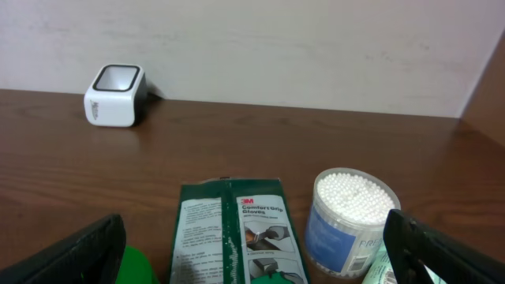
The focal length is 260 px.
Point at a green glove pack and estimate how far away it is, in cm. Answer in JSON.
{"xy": [235, 248], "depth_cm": 25.9}
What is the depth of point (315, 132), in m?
0.526
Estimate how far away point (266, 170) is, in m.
0.404
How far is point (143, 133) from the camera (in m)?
0.467
